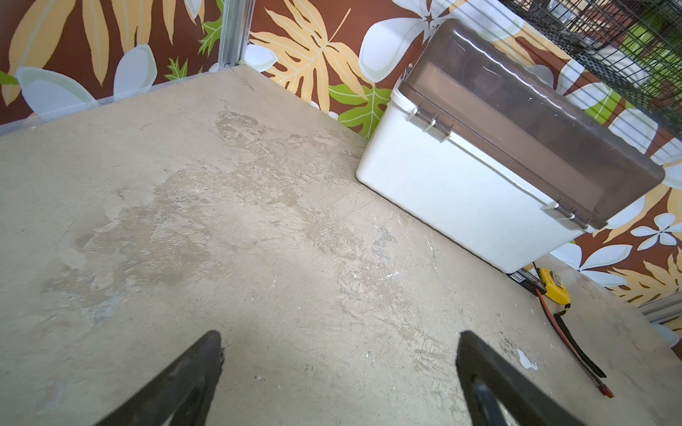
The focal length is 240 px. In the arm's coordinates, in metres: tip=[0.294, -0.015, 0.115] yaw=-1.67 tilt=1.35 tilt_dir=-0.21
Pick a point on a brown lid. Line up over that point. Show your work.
Brown lid: at (509, 126)
Going straight down, the gripper lands at: (264, 411)
Error right in the image ≈ 0.194 m
Error up in the image ≈ 0.239 m
Image right, in the arm's axes = (cos(yaw), sin(yaw)) = (cos(-1.67), sin(-1.67)) = (-0.099, -0.995)
Image up, in the arm's axes = (-sin(yaw), cos(yaw)) = (0.995, -0.099)
Move = error right * image right + error up * image up = 0.194 * (-0.099, -0.995) + 0.239 * (0.995, -0.099) = (0.219, -0.217) m
Target = tip + move = (0.294, -0.015) + (0.219, -0.217) = (0.513, -0.232) m
Distance to move = sqrt(0.219^2 + (-0.217)^2) = 0.308 m
Lined up before moving (within 0.02 m)? 0.308 >= 0.02, so no
